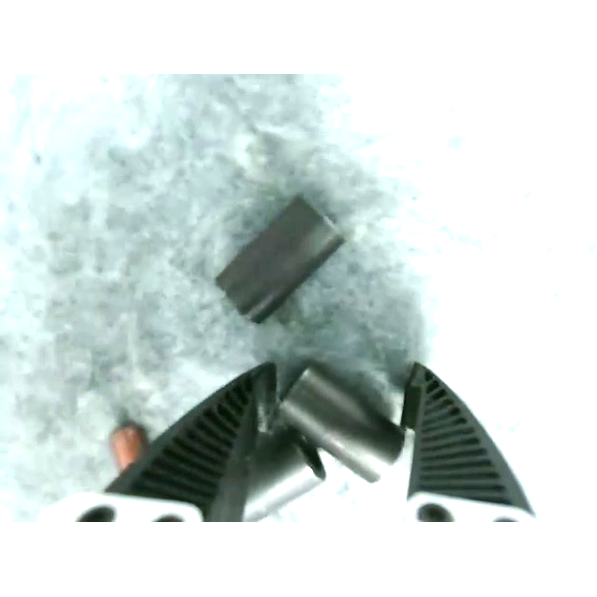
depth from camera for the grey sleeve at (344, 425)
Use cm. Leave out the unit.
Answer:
10.6
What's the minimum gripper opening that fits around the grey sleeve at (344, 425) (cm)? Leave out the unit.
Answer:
1.5
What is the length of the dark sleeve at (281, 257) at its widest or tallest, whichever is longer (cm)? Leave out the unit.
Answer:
3.2
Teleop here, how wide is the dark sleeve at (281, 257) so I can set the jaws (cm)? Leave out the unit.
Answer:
1.6
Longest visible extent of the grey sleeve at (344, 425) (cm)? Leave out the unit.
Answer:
3.2
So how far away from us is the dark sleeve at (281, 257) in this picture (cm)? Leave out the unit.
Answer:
10.6
